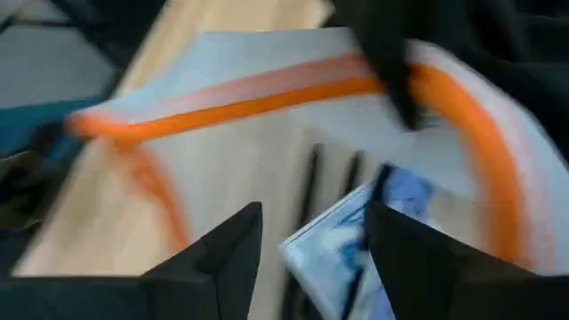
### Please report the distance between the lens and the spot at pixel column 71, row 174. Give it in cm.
24.9cm

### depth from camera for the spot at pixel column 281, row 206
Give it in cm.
22.3cm

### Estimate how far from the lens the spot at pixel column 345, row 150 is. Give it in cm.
24.4cm

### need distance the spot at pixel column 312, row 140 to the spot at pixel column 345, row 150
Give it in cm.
3.0cm

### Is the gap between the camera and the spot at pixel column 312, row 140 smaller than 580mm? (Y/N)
Y

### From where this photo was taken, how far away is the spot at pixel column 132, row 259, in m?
0.209m

